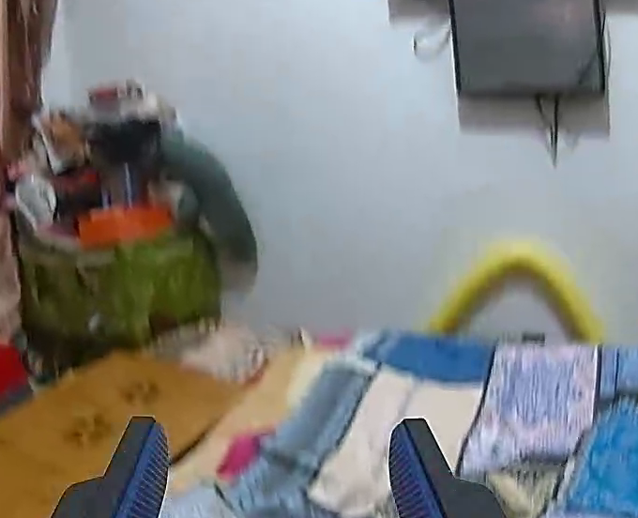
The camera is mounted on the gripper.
quick check: the spot at pixel (259, 23) or the spot at pixel (212, 334) closer to cam? Tell me briefly.
The spot at pixel (212, 334) is in front.
does the spot at pixel (372, 258) sit further than 3 feet away from the lens
Write 1 for yes and 0 for no.
1
Which is the closer of the two, the spot at pixel (303, 85) or the spot at pixel (603, 69)? Tell me briefly.
The closer one is the spot at pixel (603, 69).
What distance is the spot at pixel (414, 132) from the camera at? Tell me briefly.
Somewhere near 5.2 feet.
